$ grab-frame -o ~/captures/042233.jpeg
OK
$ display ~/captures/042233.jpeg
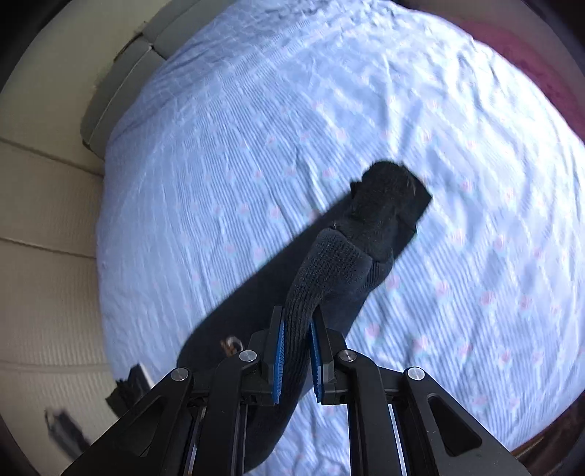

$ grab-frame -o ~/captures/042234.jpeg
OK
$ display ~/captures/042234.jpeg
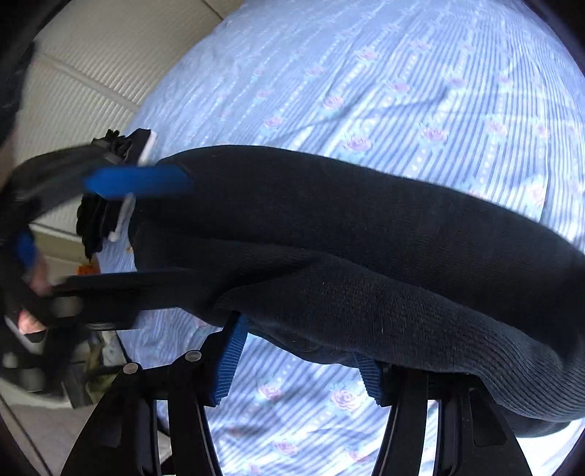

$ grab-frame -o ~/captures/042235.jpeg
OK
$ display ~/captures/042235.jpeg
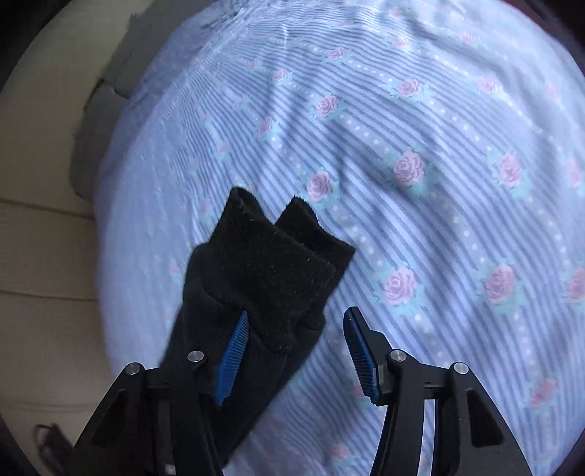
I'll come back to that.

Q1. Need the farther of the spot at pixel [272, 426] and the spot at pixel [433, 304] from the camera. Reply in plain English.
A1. Between the spot at pixel [272, 426] and the spot at pixel [433, 304], the one lying at greater depth is the spot at pixel [272, 426].

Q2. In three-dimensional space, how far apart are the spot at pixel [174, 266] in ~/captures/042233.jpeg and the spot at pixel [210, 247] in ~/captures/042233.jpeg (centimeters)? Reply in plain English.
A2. The segment joining the spot at pixel [174, 266] in ~/captures/042233.jpeg and the spot at pixel [210, 247] in ~/captures/042233.jpeg has a length of 13.7 centimeters.

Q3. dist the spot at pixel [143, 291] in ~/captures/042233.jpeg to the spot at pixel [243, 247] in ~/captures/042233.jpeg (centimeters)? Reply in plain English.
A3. A string stretched from the spot at pixel [143, 291] in ~/captures/042233.jpeg to the spot at pixel [243, 247] in ~/captures/042233.jpeg would measure 41.8 centimeters.

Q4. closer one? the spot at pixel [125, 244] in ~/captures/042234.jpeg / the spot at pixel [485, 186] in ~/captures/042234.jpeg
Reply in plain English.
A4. Between the spot at pixel [125, 244] in ~/captures/042234.jpeg and the spot at pixel [485, 186] in ~/captures/042234.jpeg, the one more in the foreground is the spot at pixel [485, 186] in ~/captures/042234.jpeg.

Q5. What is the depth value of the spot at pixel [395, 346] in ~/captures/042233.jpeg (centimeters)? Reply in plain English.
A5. From the lens, the spot at pixel [395, 346] in ~/captures/042233.jpeg is about 25.7 centimeters away.

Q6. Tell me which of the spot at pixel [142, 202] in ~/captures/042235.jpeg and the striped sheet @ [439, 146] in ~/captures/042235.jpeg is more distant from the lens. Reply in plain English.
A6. Checking the spot at pixel [142, 202] in ~/captures/042235.jpeg against the striped sheet @ [439, 146] in ~/captures/042235.jpeg, the farther from the camera turns out to be the spot at pixel [142, 202] in ~/captures/042235.jpeg.

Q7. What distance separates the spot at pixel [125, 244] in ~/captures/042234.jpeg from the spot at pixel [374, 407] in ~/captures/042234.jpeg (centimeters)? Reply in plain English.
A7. The estimated distance from the spot at pixel [374, 407] in ~/captures/042234.jpeg to the spot at pixel [125, 244] in ~/captures/042234.jpeg is 49.9 centimeters.

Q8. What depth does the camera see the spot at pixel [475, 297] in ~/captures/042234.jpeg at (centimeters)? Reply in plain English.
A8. Seen from the camera, the spot at pixel [475, 297] in ~/captures/042234.jpeg lies at a depth of 11.0 centimeters.

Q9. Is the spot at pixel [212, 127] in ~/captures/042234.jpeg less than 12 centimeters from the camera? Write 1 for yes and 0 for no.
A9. 0

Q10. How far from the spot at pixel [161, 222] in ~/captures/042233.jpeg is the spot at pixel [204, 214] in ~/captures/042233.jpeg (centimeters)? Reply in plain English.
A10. The actual distance between the spot at pixel [204, 214] in ~/captures/042233.jpeg and the spot at pixel [161, 222] in ~/captures/042233.jpeg is close to 19.6 centimeters.

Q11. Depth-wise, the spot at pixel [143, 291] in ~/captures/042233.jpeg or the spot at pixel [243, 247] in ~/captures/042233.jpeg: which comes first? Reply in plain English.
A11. Between the spot at pixel [143, 291] in ~/captures/042233.jpeg and the spot at pixel [243, 247] in ~/captures/042233.jpeg, the one more in the foreground is the spot at pixel [243, 247] in ~/captures/042233.jpeg.

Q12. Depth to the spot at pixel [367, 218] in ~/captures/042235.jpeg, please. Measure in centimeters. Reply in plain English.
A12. Relative to the camera, the spot at pixel [367, 218] in ~/captures/042235.jpeg sits at a depth of 12.8 centimeters.

